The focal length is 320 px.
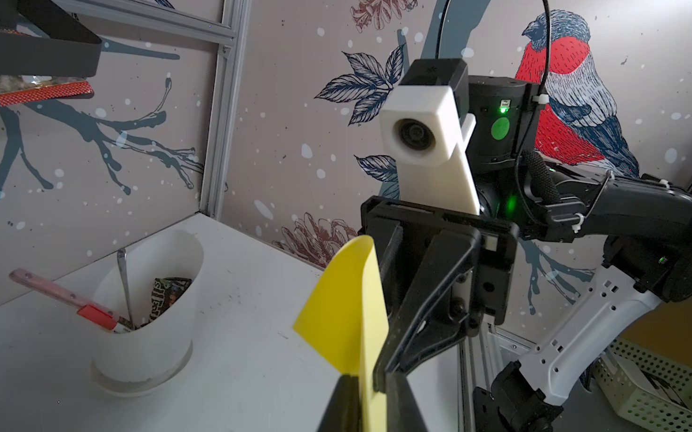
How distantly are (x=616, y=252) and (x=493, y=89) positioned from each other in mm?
344

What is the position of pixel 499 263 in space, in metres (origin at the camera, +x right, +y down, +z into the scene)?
(0.091, 0.026, 0.180)

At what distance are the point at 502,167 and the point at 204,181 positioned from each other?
82.0 centimetres

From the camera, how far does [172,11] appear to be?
572 mm

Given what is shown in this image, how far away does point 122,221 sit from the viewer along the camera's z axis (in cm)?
70.8

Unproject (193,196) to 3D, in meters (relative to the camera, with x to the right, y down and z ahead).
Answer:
(-0.399, -0.051, 0.890)

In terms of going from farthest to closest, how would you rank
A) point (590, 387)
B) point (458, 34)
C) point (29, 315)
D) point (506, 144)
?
point (590, 387) → point (458, 34) → point (29, 315) → point (506, 144)

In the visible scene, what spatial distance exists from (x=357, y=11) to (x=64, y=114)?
0.54m

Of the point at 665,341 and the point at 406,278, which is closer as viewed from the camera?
the point at 406,278

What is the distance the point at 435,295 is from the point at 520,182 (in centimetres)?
16.3

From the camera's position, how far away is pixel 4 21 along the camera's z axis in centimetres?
38.3

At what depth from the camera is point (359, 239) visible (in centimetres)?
13.2

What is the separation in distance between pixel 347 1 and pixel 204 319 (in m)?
0.64

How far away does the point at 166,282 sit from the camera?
479mm

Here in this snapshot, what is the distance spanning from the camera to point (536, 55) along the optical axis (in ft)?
1.90

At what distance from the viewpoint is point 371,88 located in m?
0.70

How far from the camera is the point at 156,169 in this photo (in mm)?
754

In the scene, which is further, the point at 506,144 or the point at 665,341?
the point at 665,341

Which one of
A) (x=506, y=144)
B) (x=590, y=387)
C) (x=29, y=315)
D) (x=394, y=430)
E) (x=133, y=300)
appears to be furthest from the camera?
(x=590, y=387)

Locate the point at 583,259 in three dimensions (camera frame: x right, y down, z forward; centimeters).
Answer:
(54.9, 9.4, 67.8)

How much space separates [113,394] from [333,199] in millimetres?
524

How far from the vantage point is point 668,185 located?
12.30 inches

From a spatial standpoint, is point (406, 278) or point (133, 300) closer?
point (406, 278)
